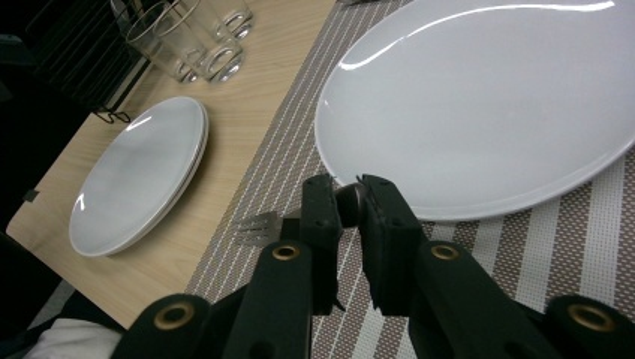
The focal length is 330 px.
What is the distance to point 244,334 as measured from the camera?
0.05 meters

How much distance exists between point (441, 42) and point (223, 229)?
0.23 metres

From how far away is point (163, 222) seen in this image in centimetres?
32.1

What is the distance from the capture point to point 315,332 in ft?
0.63

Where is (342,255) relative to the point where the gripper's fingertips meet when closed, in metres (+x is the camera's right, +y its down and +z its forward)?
(0.007, 0.042, 0.096)

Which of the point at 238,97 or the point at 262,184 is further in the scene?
the point at 238,97

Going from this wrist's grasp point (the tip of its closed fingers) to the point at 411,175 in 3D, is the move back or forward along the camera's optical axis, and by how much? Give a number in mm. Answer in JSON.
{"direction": "forward", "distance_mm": 91}

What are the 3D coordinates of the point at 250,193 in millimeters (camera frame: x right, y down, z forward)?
(-57, 13, 280)

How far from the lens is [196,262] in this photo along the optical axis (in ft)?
0.89

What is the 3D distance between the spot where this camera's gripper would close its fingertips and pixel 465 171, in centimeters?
10.7

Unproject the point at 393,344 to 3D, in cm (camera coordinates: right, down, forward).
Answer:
(4.0, 8.6, 16.8)

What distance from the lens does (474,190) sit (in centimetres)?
17.4

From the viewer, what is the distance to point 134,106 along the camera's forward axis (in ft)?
1.70

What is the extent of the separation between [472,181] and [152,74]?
55.6 cm

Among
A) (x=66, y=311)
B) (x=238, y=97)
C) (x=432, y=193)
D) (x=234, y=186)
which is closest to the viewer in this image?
(x=432, y=193)

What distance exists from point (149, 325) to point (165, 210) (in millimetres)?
268

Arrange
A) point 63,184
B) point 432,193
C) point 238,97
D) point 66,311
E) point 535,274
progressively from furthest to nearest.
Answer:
point 63,184
point 66,311
point 238,97
point 432,193
point 535,274

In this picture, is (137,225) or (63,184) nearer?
(137,225)

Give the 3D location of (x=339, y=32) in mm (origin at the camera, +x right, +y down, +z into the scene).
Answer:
(23, -153, 338)

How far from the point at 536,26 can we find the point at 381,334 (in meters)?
0.22

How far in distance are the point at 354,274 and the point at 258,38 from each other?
0.35 m

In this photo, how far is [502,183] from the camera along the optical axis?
0.17 m

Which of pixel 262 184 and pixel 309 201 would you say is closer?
pixel 309 201

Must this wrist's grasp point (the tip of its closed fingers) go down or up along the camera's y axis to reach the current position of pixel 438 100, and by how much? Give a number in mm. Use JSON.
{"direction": "up", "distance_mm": 61}

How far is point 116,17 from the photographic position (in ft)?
1.67

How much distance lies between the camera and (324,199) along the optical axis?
90mm

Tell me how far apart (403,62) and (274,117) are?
0.423ft
